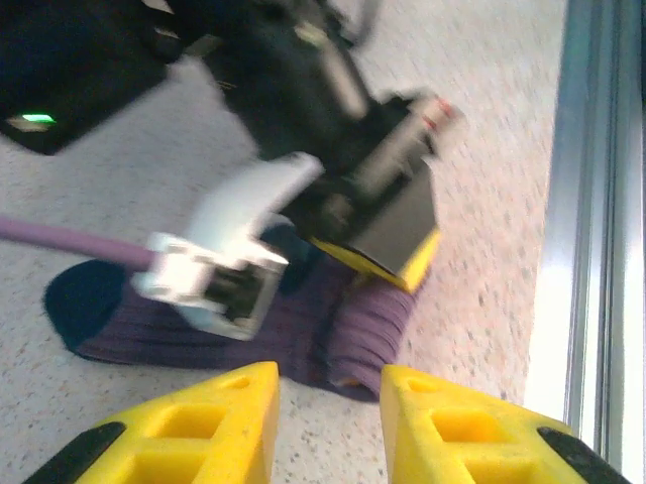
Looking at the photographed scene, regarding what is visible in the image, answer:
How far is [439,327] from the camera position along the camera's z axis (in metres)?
0.23

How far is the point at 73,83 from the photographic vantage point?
0.13 m

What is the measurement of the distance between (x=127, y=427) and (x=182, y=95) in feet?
1.15

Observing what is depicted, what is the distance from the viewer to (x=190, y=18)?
136mm

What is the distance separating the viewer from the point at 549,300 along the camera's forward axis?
0.758ft

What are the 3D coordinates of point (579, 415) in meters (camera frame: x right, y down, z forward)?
(0.133, 0.090, 0.201)

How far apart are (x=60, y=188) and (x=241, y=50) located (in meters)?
0.27

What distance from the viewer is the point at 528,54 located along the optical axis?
0.32 meters

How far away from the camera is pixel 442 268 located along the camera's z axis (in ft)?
0.82

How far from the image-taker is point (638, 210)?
0.25m

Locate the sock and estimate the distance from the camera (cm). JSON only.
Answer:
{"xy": [353, 328], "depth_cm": 20.1}

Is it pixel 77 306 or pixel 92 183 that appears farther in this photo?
pixel 92 183

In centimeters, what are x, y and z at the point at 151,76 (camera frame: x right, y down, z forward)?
(-6.1, -5.9, 13.9)

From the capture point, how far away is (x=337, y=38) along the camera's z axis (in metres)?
0.15

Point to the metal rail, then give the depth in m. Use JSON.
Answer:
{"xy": [597, 202], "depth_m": 0.254}

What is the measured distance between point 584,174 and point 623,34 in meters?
0.14

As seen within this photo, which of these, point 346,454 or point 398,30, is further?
point 398,30

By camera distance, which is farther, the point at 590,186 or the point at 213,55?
the point at 590,186
